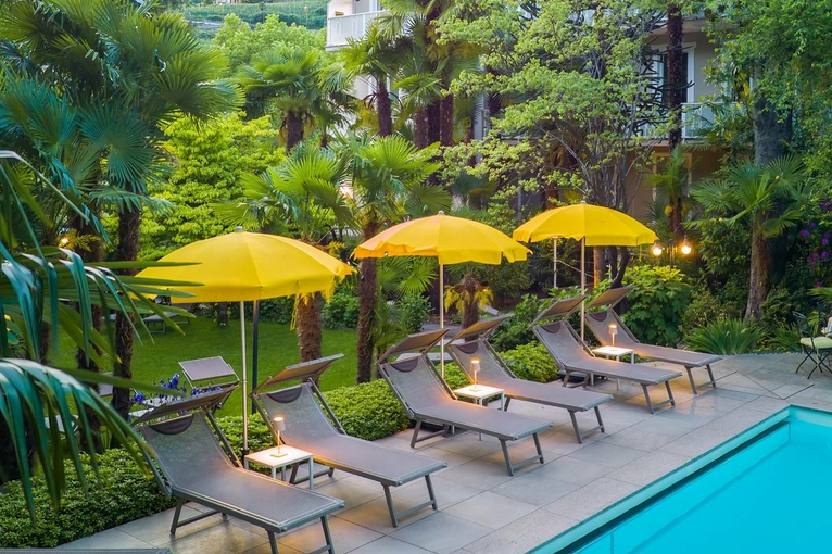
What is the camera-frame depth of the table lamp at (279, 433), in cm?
763.7
